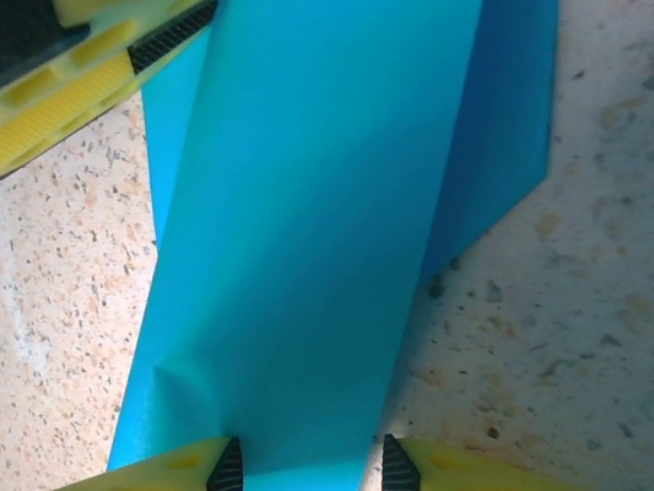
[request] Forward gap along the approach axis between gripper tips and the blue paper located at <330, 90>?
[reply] 1.7 cm
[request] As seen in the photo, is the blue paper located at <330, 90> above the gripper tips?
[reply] Yes
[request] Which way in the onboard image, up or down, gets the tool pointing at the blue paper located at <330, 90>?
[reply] Up
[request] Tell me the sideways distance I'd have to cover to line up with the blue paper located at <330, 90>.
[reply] Right 0.3 cm
